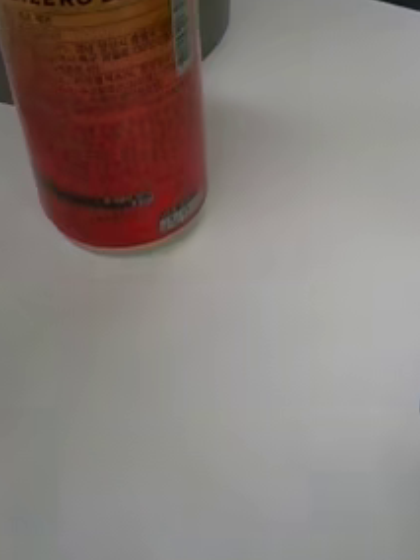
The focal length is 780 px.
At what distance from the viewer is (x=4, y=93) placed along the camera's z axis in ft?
1.17

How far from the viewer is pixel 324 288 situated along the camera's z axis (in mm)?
276

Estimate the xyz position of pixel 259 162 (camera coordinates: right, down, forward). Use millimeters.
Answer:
(20, -49, 320)

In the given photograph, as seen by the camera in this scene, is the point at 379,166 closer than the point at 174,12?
No

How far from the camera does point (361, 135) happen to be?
1.072 ft

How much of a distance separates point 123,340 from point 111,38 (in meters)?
0.10

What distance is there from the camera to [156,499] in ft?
0.75

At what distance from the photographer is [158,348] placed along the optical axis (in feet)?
0.86

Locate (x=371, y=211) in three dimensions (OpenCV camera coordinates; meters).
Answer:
(0.061, -0.026, 0.299)

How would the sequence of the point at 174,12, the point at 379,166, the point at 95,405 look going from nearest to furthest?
1. the point at 174,12
2. the point at 95,405
3. the point at 379,166

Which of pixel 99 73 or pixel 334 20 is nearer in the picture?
pixel 99 73

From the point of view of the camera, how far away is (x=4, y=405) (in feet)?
0.82

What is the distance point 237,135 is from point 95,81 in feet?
0.38

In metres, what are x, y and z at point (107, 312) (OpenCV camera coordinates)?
(-0.036, 0.011, 0.273)

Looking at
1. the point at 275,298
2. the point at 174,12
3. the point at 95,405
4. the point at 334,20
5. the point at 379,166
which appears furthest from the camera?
the point at 334,20

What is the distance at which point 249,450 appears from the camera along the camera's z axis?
0.24 meters

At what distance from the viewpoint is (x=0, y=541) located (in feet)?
0.73

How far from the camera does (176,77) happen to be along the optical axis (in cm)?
24.0

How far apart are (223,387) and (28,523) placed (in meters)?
0.07

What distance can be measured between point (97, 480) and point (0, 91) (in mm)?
202

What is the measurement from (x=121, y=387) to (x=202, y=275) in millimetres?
53

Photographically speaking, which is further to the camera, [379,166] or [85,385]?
[379,166]

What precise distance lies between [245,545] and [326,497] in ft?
0.09
